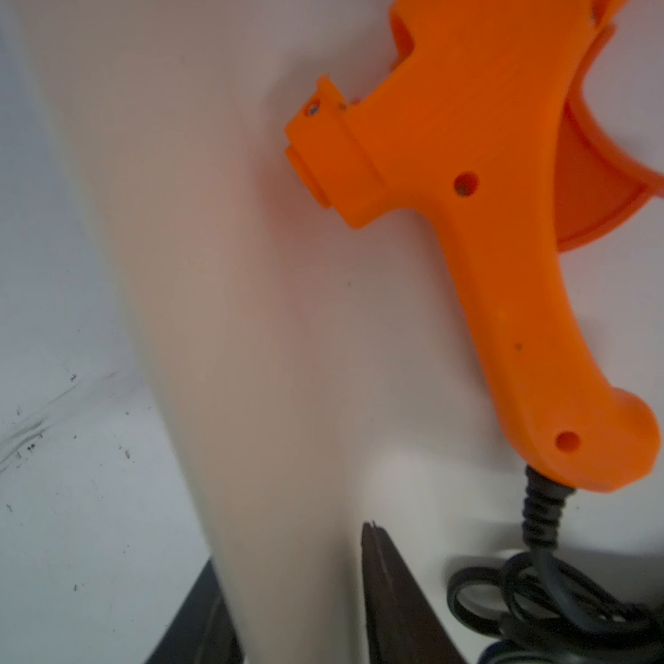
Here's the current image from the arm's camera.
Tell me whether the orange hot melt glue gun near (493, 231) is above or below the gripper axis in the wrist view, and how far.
Up by 0.07 meters.
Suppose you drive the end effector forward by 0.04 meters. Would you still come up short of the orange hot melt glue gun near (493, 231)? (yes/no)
No.
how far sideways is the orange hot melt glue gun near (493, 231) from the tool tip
Right by 0.04 meters.
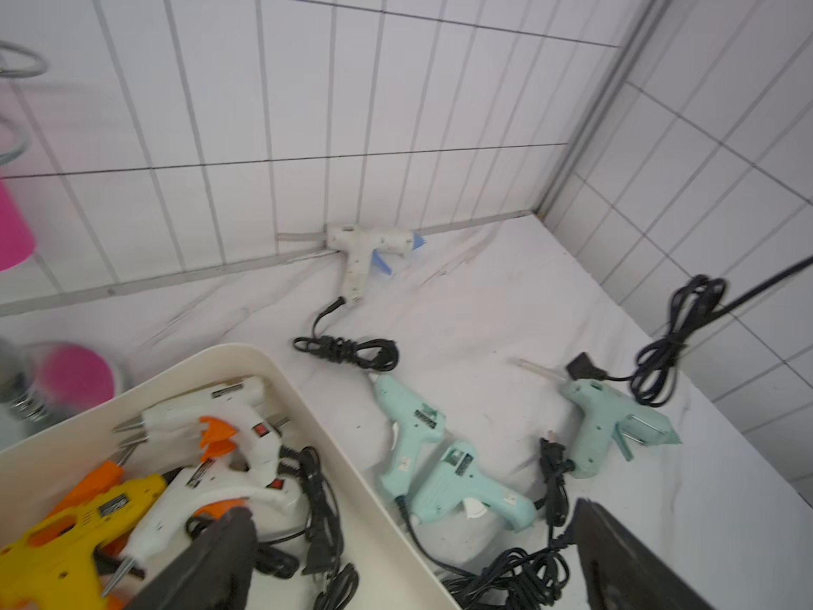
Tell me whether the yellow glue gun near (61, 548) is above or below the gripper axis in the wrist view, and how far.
Down by 0.16 meters.
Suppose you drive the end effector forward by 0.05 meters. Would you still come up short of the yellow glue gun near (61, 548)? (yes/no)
Yes.
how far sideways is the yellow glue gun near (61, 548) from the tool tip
Left by 0.24 meters.
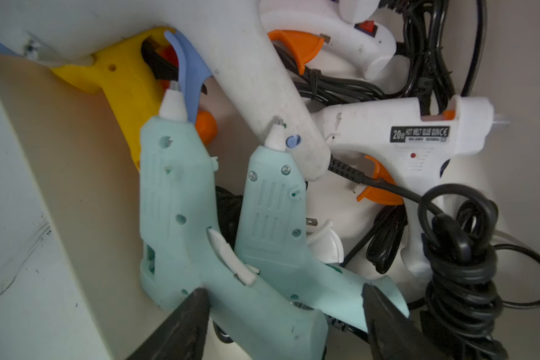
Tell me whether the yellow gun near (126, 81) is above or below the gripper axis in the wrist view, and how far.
Up by 0.08 meters.
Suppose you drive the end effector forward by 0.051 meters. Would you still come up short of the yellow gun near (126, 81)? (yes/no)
Yes.
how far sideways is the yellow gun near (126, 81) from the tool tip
Left by 0.09 meters.
